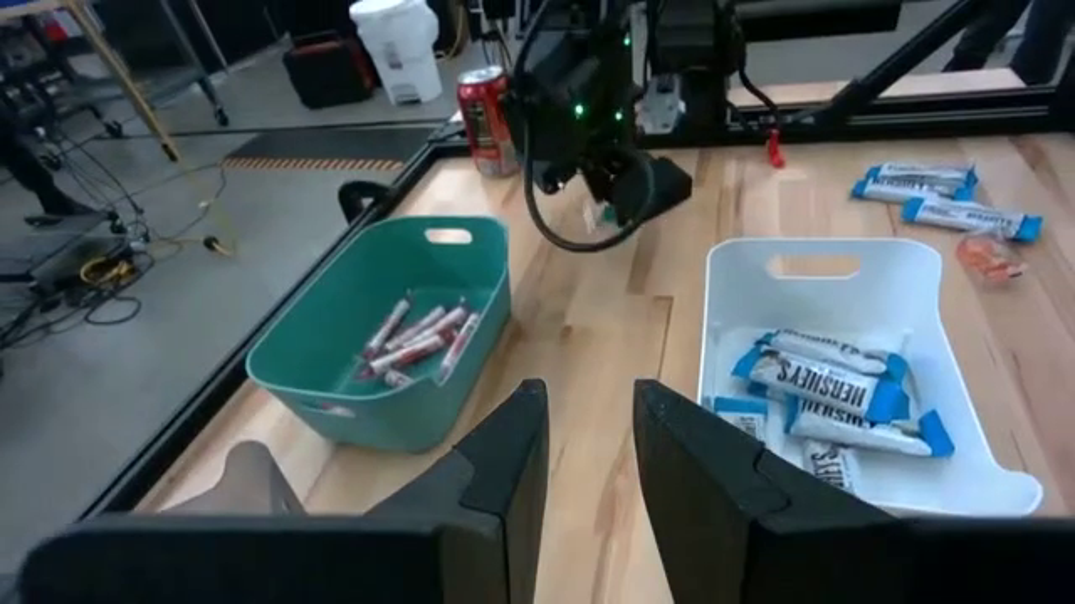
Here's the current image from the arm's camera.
Question: Would the green bin at (434,257) be narrow enough for fingers opened to 40 centimeters?
Answer: yes

Question: What displacement of the green bin at (434,257), in camera-frame left/right, up/down and forward/back, would make it coincide with the white plastic bin at (400,69)? I need it in cm. Use signs: + is right and down and forward.
Answer: [-84.3, -153.8, 310.1]

